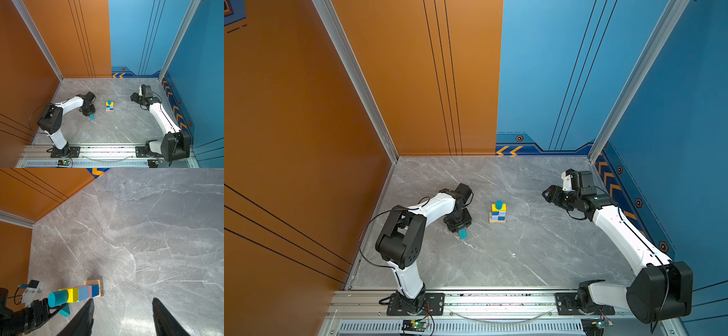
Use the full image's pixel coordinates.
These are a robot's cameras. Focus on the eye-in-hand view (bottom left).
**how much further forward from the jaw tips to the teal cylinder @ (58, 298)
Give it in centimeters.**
About 8.2 centimetres.

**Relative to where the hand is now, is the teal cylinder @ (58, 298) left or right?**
Left!

